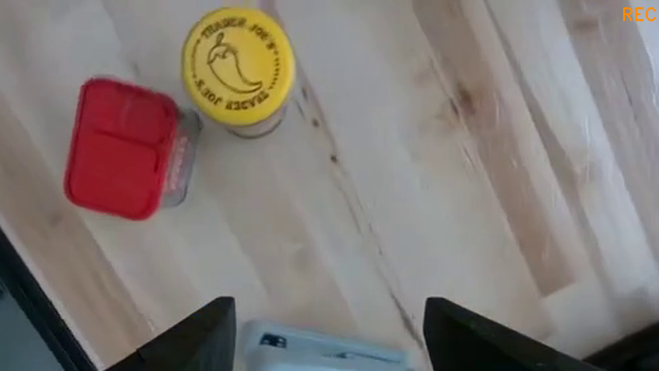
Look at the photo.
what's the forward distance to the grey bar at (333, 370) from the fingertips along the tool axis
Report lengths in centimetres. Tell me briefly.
I'd say 13.9 centimeters.
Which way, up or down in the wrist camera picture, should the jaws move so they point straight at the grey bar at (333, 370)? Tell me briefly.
I'd say down.
